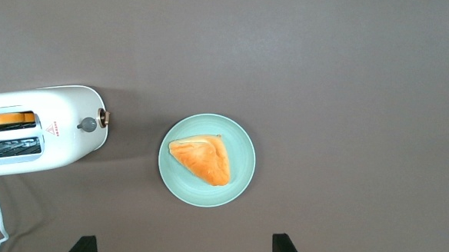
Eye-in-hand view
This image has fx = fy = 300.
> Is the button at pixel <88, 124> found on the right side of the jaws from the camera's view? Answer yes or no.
no
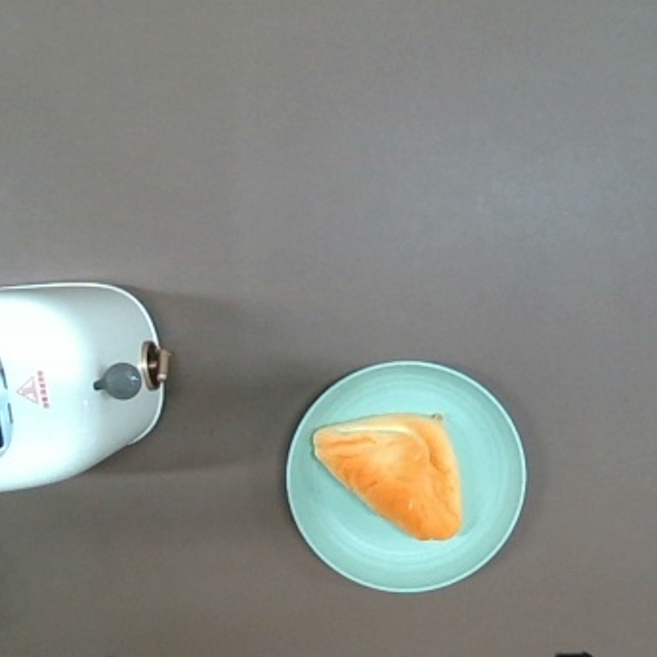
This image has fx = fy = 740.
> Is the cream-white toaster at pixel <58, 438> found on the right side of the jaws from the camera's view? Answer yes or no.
no
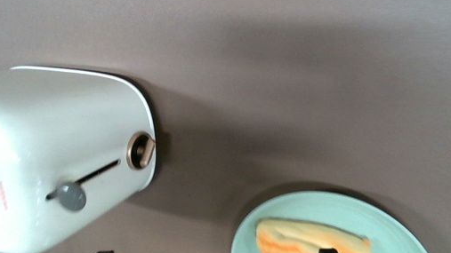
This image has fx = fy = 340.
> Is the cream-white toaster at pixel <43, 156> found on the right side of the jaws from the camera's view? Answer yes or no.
no
